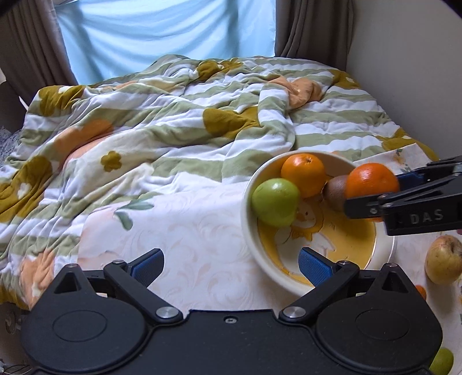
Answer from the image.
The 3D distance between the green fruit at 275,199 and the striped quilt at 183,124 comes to 47 cm.
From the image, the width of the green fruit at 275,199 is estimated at 5 cm.
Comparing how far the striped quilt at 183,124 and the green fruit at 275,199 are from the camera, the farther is the striped quilt.
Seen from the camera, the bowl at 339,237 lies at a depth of 23 cm.
